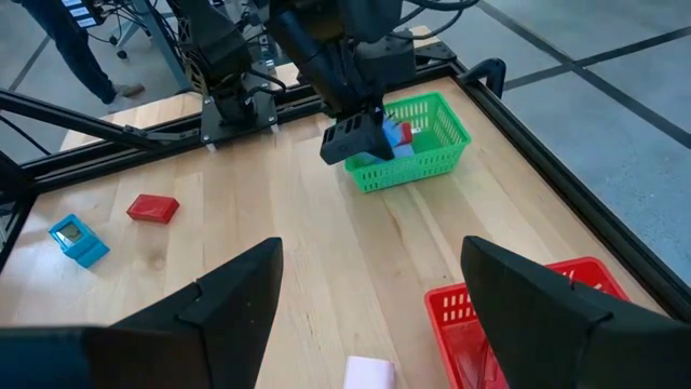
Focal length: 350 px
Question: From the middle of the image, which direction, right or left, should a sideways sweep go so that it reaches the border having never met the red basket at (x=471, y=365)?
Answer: left

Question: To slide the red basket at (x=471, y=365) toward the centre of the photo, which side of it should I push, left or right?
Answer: right

